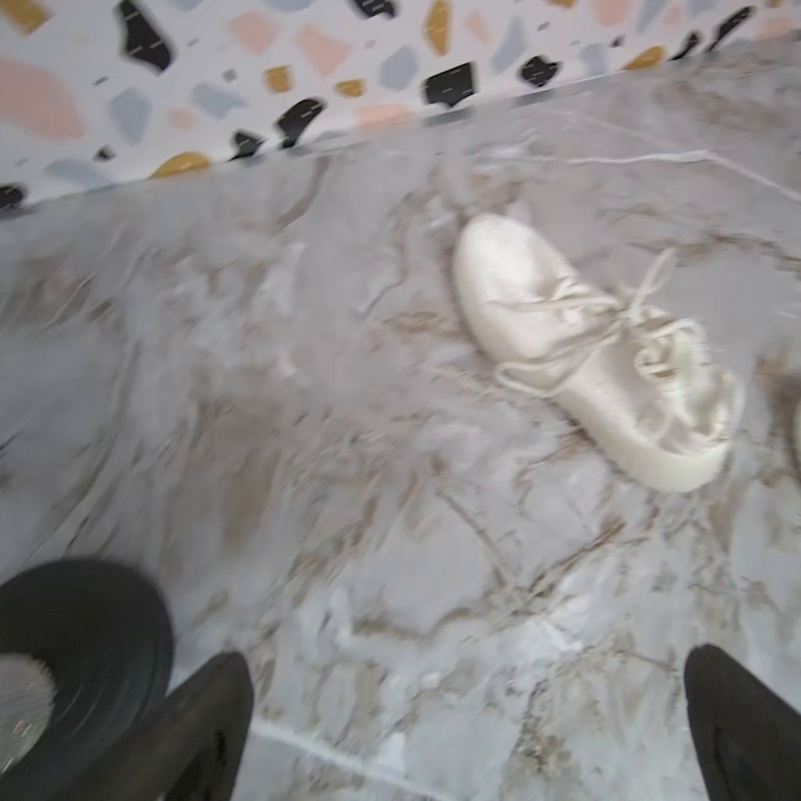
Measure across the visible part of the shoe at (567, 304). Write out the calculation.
Physical span ≈ 22.2 cm
Edges: (464, 230), (735, 425)
Span in the image = √((735 − 464)² + (425 − 230)²) = 334 px
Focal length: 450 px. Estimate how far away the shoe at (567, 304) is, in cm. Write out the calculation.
Depth = focal length × physical span ÷ span in the image = 450 × 22.2 ÷ 334 = 29.9 cm
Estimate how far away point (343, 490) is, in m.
0.289
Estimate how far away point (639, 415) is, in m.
0.275
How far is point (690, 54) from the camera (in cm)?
51.8
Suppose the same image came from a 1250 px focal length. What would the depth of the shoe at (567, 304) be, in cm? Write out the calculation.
Depth = focal length × physical span ÷ span in the image = 1250 × 22.2 ÷ 334 = 83.1 cm
